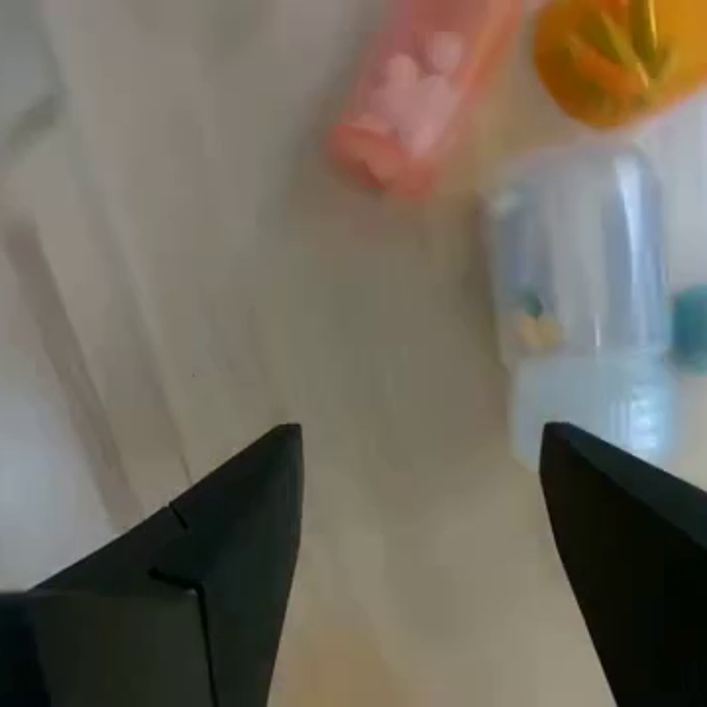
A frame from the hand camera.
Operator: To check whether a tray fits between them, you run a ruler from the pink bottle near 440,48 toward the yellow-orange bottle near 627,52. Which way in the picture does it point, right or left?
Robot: right
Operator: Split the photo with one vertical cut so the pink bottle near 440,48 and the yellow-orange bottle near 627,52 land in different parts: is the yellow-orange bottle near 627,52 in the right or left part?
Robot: right
